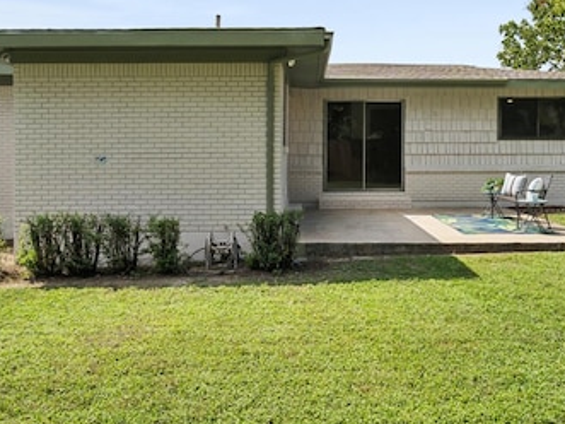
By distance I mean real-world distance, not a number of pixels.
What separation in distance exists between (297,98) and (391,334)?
8917mm

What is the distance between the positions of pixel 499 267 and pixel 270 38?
3.83m

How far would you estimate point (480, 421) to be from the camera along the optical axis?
3.17 meters

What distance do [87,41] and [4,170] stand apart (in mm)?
4178

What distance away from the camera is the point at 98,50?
7.39 meters

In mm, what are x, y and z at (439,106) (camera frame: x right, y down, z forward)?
(3498, -2336, 12801)

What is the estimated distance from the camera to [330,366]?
4005 millimetres

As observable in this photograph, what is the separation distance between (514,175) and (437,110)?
7.21 ft

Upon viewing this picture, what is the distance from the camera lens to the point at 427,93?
12772 mm

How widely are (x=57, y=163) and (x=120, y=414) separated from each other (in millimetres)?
5042

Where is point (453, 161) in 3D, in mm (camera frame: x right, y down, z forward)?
(3809, -1126, 12858)

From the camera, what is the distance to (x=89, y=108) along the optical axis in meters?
7.59

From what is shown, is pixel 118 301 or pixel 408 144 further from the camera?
pixel 408 144

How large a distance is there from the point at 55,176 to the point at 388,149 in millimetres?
7530

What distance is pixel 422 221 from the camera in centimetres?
1049

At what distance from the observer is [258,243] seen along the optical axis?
23.1ft

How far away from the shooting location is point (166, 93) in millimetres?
7532

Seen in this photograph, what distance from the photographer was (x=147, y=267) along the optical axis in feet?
23.8

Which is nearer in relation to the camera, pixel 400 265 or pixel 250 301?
pixel 250 301

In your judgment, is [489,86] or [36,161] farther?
[489,86]

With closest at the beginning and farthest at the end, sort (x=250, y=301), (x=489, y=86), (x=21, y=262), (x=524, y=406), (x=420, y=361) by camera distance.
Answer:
(x=524, y=406) < (x=420, y=361) < (x=250, y=301) < (x=21, y=262) < (x=489, y=86)

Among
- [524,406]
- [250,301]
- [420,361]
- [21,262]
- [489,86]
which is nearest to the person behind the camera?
[524,406]

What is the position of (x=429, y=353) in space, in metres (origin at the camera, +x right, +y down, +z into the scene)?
(1.05, 1.00, 4.19)
